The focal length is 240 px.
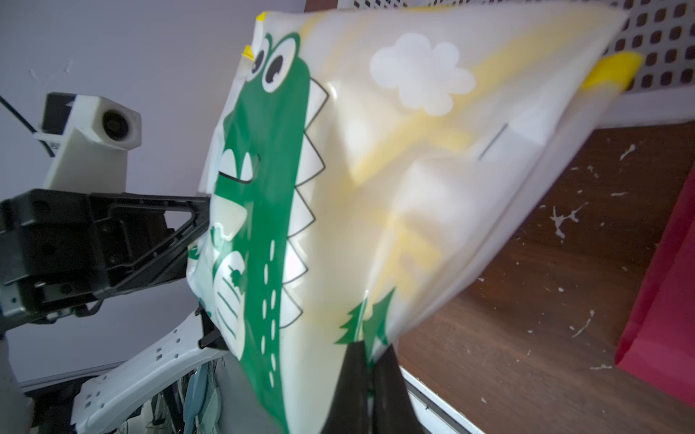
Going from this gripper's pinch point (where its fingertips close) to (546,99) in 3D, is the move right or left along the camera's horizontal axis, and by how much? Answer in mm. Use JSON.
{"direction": "right", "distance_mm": 44}

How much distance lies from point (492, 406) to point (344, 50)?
0.974 ft

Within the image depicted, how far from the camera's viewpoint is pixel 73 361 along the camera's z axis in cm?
51.5

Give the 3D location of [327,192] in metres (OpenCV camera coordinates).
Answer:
(-0.011, -0.010, 0.097)

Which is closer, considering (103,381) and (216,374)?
(103,381)

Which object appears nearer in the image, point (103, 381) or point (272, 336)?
point (272, 336)

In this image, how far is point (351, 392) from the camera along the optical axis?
2.61 inches

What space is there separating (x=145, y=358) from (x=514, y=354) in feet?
1.55

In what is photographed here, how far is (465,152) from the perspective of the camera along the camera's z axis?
0.07 metres

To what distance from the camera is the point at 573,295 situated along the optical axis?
0.663ft

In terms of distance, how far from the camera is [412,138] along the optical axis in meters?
0.08

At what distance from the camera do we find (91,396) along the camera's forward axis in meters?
0.34

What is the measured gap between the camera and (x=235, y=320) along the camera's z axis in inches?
5.78

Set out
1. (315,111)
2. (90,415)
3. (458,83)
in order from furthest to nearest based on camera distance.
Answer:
(90,415)
(315,111)
(458,83)

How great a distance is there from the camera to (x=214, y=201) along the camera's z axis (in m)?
0.16

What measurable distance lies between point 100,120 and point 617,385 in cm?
42.8

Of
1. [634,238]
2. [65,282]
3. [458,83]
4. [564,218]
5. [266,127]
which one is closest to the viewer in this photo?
[458,83]

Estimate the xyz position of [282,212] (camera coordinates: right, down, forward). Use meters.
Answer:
(-0.032, -0.003, 0.111)

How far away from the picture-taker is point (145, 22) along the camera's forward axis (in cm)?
45.6

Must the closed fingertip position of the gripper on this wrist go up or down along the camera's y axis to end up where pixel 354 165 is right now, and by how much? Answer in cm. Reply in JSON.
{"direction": "up", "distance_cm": 7.0}

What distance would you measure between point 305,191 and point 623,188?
9.85 inches

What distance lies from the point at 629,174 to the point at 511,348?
165 millimetres

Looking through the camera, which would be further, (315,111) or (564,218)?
(564,218)

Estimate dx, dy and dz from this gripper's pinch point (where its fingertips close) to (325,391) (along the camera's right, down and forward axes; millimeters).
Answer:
(-16, 14, 3)

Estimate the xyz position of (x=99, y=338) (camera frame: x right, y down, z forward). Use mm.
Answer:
(-561, 246, 536)

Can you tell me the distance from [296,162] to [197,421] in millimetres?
851

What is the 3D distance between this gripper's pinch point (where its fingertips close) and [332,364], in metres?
0.01
